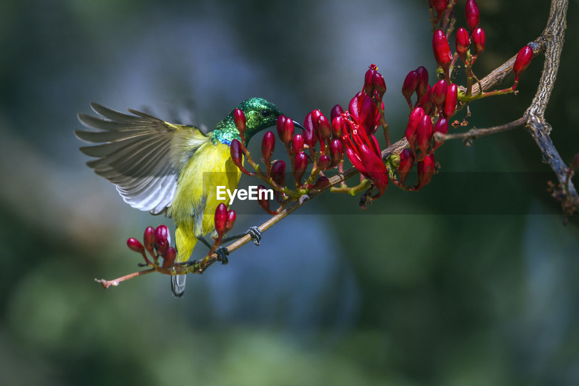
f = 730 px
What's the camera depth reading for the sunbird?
28.4 cm
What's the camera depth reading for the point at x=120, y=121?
24.5 cm
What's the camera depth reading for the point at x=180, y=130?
27.9 cm
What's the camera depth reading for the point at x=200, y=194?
27.4 cm
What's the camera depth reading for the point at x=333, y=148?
20.7 cm
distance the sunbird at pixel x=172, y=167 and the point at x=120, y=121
4.3 cm
